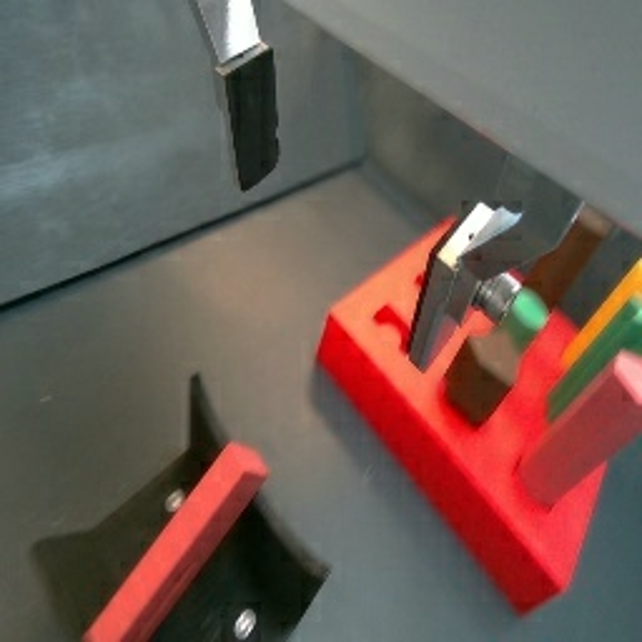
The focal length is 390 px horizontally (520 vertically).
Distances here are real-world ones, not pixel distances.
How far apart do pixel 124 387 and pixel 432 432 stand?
24.6 cm

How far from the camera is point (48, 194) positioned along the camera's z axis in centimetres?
33.5

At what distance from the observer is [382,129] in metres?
0.58

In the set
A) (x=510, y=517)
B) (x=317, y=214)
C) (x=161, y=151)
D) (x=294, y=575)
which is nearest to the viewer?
(x=294, y=575)

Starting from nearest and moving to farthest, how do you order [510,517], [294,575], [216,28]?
[216,28] < [294,575] < [510,517]

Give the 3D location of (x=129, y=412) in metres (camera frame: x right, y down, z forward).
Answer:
(-0.143, 0.053, 0.301)

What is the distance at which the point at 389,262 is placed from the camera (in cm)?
49.0

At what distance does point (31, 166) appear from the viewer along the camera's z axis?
0.33m

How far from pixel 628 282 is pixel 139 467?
0.41 metres

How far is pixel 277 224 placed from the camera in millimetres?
471

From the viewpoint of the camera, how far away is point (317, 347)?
0.39 m

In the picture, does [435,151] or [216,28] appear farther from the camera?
[435,151]

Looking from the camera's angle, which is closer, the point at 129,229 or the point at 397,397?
the point at 397,397

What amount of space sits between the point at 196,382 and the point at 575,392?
0.29 meters

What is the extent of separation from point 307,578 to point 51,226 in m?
0.30

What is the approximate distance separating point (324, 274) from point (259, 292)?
0.267 feet

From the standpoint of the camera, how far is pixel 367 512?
309mm

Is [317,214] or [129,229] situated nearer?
[129,229]

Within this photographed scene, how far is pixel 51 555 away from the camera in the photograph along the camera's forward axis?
212 millimetres

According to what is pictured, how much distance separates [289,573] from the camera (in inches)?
8.98

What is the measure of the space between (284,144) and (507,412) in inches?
13.85

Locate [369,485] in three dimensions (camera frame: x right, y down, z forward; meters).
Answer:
(0.046, 0.102, 0.322)

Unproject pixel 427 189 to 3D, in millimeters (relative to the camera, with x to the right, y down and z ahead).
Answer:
(162, -141, 557)
